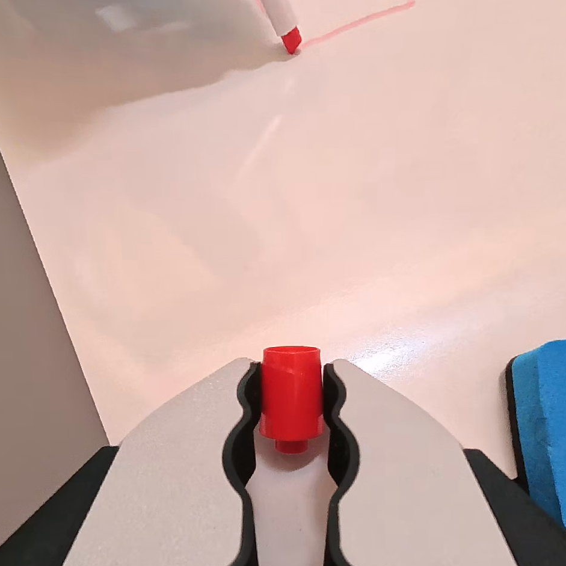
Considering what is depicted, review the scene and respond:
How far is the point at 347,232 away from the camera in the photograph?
169 mm

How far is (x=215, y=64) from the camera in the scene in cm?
20.8

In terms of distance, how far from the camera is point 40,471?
0.139m

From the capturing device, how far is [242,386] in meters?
0.111

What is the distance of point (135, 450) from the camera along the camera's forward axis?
0.294ft

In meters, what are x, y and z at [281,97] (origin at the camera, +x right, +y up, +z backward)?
(-0.001, 0.063, -0.198)

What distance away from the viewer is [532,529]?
0.229 ft

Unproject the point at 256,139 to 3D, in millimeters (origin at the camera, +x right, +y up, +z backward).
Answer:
(-9, 47, -190)

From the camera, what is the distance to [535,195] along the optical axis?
171 mm

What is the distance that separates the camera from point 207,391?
10.9cm

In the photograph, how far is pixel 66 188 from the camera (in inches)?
7.34
